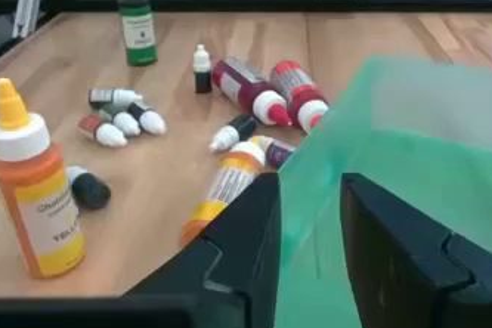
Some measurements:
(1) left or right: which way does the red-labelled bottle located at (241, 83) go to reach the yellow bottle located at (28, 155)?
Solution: Left.
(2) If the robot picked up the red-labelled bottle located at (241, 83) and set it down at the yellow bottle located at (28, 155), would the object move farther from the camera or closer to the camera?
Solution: Closer.
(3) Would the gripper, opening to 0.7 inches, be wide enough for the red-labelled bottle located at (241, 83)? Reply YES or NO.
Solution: NO.
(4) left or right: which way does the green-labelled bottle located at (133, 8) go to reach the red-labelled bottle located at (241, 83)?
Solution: Right.
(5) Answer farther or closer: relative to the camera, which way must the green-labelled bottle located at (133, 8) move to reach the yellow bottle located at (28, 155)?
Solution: Closer.
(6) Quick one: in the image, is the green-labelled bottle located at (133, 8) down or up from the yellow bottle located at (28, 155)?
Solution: Up.
